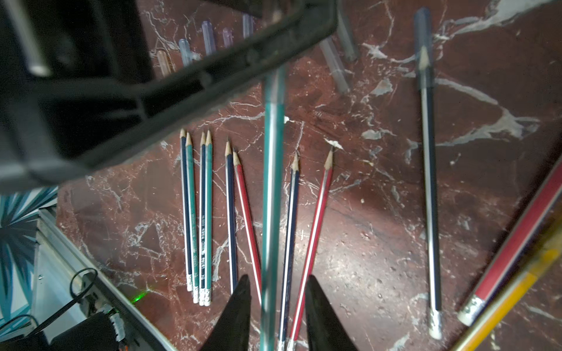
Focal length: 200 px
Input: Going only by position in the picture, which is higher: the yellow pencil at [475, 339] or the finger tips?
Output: the finger tips
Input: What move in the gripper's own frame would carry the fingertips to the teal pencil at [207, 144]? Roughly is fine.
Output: left by 7 cm, then up by 2 cm, then forward by 14 cm
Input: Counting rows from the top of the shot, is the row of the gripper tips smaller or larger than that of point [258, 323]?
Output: smaller
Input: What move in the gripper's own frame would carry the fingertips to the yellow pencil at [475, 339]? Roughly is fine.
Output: right by 13 cm, then down by 6 cm, then forward by 1 cm
